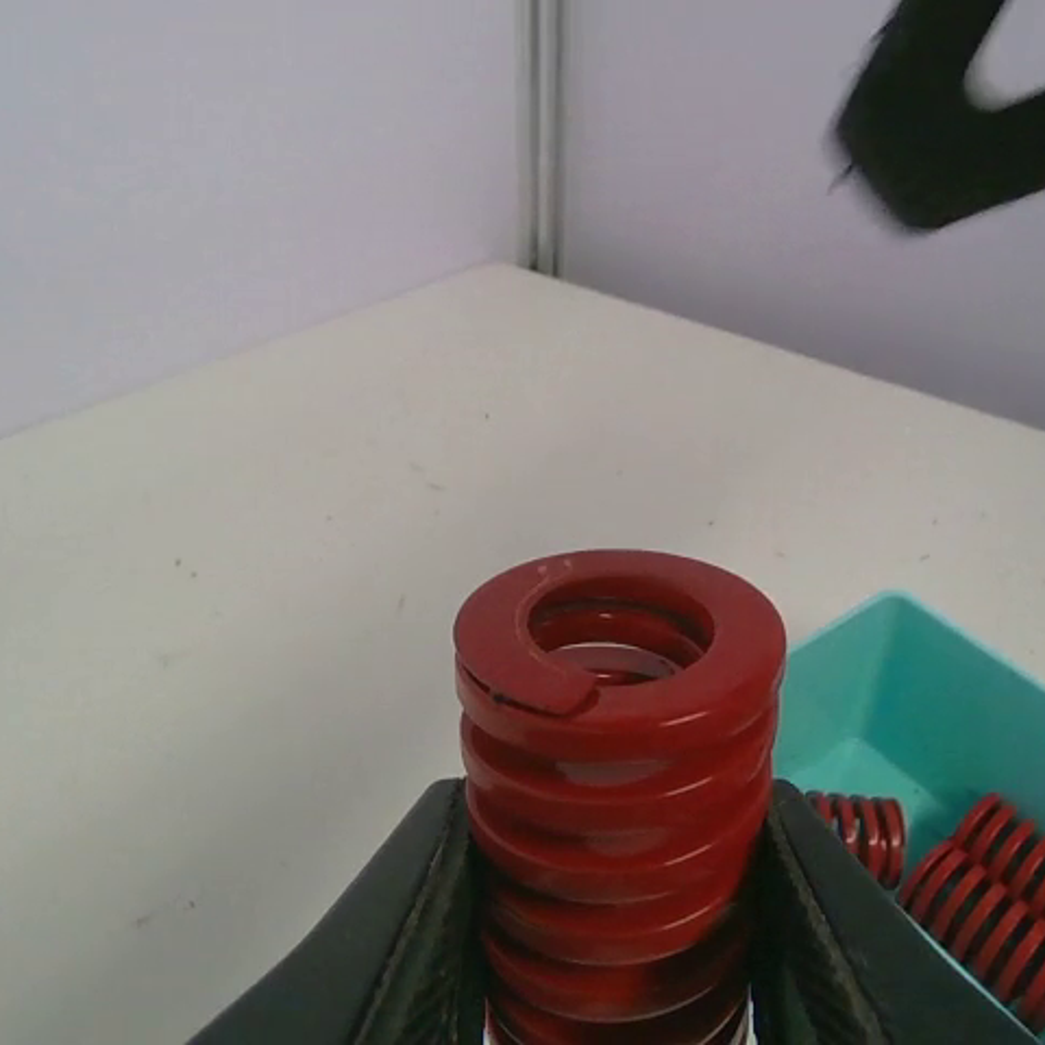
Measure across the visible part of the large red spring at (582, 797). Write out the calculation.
Real span ≈ 2.8 cm
Endpoints: (466, 797), (767, 797)
Span in pixels = 767 - 466 = 301 px
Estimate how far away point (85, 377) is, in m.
0.515
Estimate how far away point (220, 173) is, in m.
0.536
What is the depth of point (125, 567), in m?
0.398
